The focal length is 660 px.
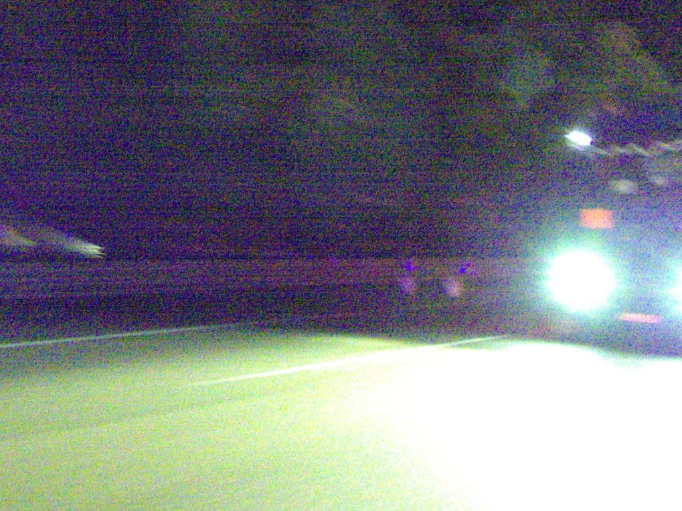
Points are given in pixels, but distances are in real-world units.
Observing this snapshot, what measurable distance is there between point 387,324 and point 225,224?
9927 millimetres

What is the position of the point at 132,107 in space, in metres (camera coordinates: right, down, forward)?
(-6.11, -4.20, 18.83)

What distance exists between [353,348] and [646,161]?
6308mm

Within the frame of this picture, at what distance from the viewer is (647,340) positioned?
36.8 ft

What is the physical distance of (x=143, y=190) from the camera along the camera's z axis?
755 inches

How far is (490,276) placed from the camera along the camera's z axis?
87.9 ft

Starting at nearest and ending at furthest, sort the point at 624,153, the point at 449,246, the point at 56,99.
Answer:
the point at 624,153 < the point at 56,99 < the point at 449,246

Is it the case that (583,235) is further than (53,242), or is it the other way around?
(53,242)

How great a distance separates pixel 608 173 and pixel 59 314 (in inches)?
398

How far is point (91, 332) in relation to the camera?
10304 mm

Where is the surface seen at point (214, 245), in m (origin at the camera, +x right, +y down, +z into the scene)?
(-4.03, -0.28, 20.77)

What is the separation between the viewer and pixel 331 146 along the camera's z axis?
24393mm

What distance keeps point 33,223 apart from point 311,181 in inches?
422

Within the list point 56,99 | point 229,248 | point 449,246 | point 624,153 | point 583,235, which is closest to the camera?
point 583,235

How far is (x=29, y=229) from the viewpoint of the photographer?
1639 cm

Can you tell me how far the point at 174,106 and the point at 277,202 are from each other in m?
5.12

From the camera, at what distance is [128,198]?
61.5 ft

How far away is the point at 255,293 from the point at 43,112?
24.1ft

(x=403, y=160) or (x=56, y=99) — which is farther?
(x=403, y=160)

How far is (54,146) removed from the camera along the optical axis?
1689cm

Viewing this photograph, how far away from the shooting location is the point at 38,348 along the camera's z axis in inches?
341

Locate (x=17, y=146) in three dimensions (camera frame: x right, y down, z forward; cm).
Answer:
(-826, -270, 1596)
